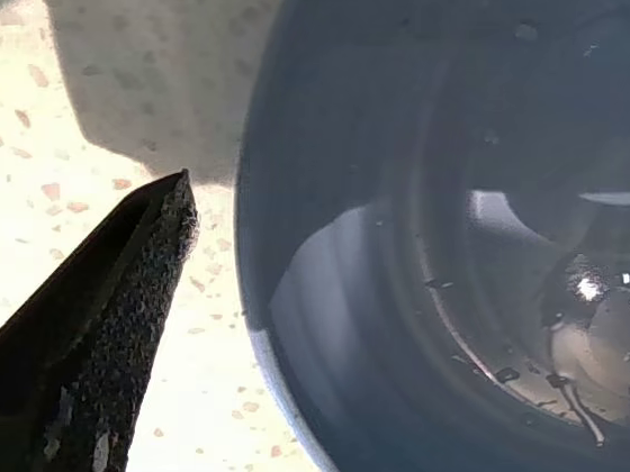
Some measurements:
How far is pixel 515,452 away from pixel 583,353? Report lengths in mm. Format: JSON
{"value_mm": 26}

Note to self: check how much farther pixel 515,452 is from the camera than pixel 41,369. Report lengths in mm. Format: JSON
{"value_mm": 72}

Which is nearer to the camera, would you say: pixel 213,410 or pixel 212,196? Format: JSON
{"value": "pixel 212,196"}

